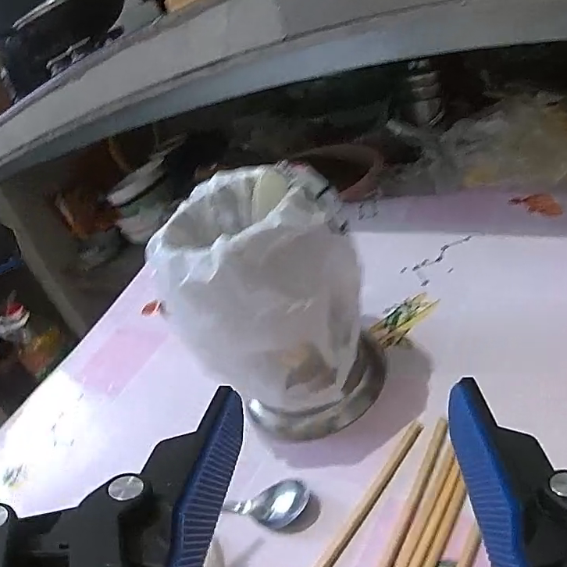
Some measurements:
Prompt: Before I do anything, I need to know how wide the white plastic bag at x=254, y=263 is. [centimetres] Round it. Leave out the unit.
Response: 12

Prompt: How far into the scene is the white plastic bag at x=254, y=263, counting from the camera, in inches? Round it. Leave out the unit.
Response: 10

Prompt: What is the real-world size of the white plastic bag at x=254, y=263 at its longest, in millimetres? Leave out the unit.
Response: 173

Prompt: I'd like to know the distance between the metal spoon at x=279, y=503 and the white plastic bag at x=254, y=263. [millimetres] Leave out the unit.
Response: 161

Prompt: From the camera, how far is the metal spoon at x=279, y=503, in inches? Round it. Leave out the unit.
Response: 11

